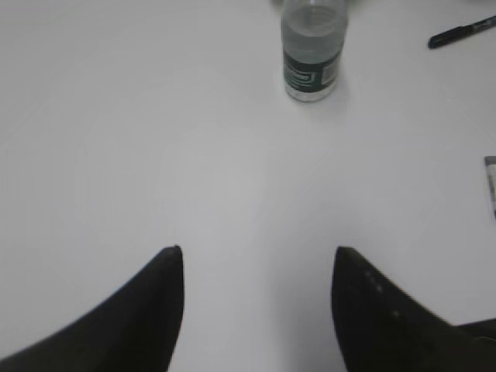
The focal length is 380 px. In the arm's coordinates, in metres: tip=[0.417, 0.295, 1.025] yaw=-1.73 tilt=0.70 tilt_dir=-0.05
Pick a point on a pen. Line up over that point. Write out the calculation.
Pen: at (459, 32)
Spot straight below the gripper: (275, 297)
Error right in the image: about 0.203 m
Error up in the image: about 0.275 m
Image right, in the arm's axes = (cos(yaw), sin(yaw)) = (cos(-1.73), sin(-1.73)) = (-0.159, -0.987)
Image up, in the arm's axes = (-sin(yaw), cos(yaw)) = (0.987, -0.159)
Move = error right * image right + error up * image up = 0.203 * (-0.159, -0.987) + 0.275 * (0.987, -0.159) = (0.239, -0.244) m
Target = tip + move = (0.417, 0.295) + (0.239, -0.244) = (0.656, 0.051) m
Distance to move = sqrt(0.239^2 + (-0.244)^2) = 0.342 m
Lined up before the move (within 0.02 m)? 0.342 >= 0.02, so no
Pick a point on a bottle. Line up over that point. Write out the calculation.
Bottle: at (314, 25)
Spot straight below the gripper: (275, 297)
Error right in the image: about 0.038 m
Error up in the image: about 0.212 m
Image right, in the arm's axes = (cos(yaw), sin(yaw)) = (cos(-1.73), sin(-1.73)) = (-0.159, -0.987)
Image up, in the arm's axes = (-sin(yaw), cos(yaw)) = (0.987, -0.159)
Move = error right * image right + error up * image up = 0.038 * (-0.159, -0.987) + 0.212 * (0.987, -0.159) = (0.203, -0.071) m
Target = tip + move = (0.417, 0.295) + (0.203, -0.071) = (0.620, 0.224) m
Distance to move = sqrt(0.203^2 + (-0.071)^2) = 0.215 m
Lined up before the move (within 0.02 m)? 0.215 >= 0.02, so no
